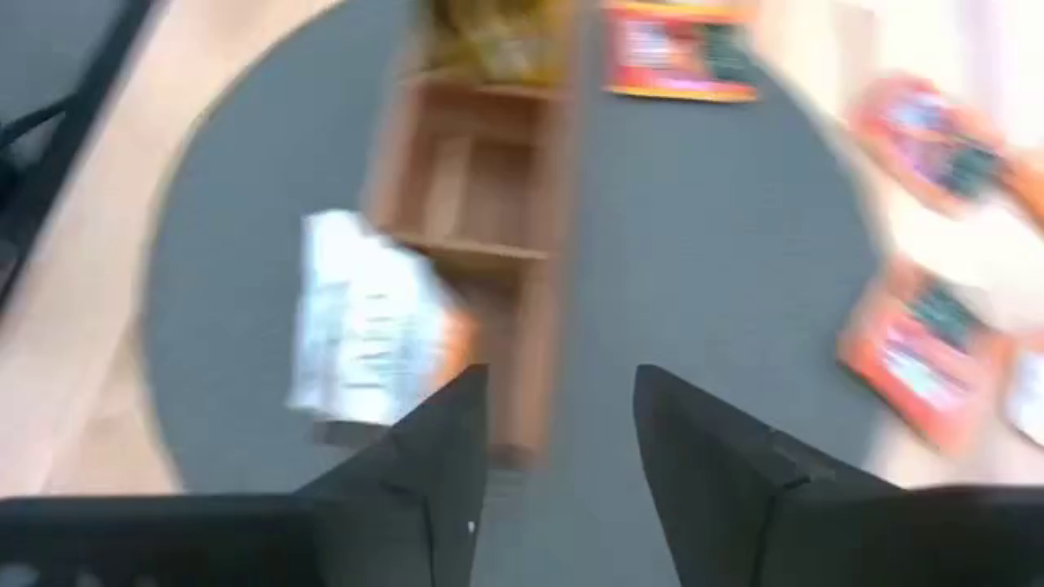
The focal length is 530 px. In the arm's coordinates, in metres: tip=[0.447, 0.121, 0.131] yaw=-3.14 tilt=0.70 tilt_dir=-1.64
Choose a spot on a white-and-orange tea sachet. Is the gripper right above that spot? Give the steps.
White-and-orange tea sachet: pixel (367, 326)
Spot straight below the gripper: (531, 426)
Offset right in the picture ≈ -0.060 m
Offset up in the picture ≈ 0.034 m
Picture right, in the arm's axes = (cos(yaw), sin(yaw)) = (cos(-3.14), sin(-3.14)) = (-1.000, -0.002)
Picture up, in the arm's axes = (-sin(yaw), cos(yaw)) = (0.002, -1.000)
Move = offset right * picture right + offset up * picture up = -0.060 * (-1.000, -0.002) + 0.034 * (0.002, -1.000) = (0.060, -0.034) m
New position = tip + move = (0.447, 0.121) + (0.060, -0.034) = (0.507, 0.087) m
Distance to move = sqrt(0.060^2 + (-0.034)^2) = 0.069 m
Lined up (within 0.02 m)? 0.069 >= 0.02, so no
